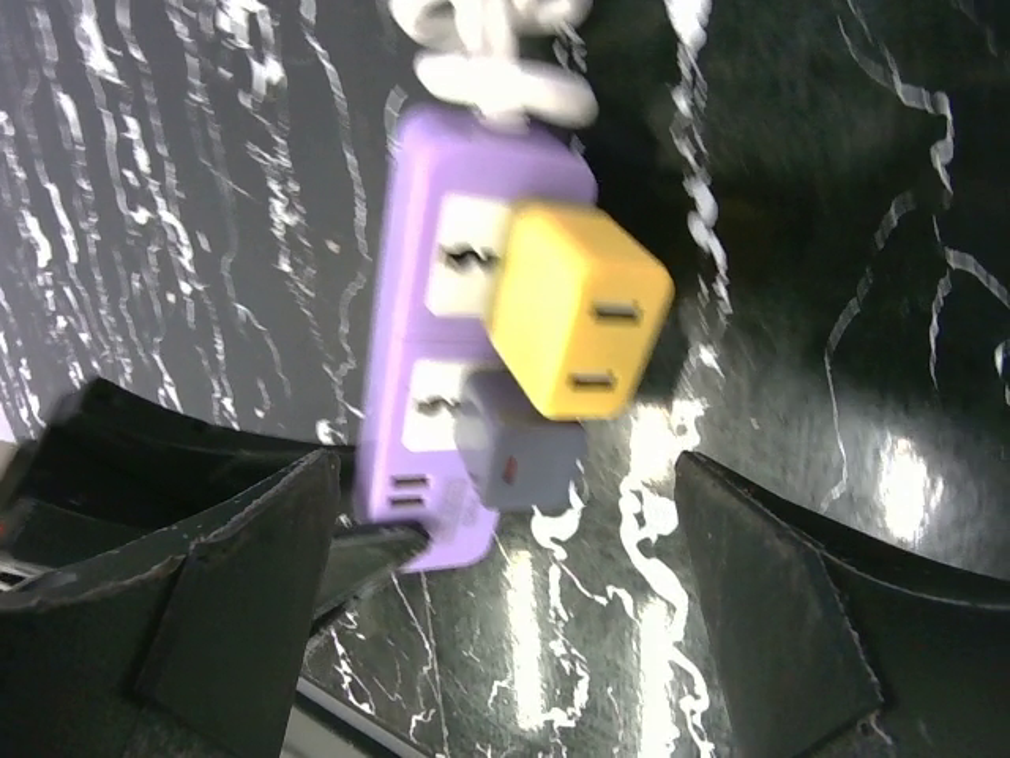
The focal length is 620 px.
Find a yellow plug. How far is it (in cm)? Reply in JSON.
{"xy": [579, 307], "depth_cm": 13.4}
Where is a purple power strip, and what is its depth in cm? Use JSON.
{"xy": [461, 172], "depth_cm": 14.9}
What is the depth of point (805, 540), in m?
0.09
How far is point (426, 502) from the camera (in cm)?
21.3
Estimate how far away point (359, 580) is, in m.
0.22
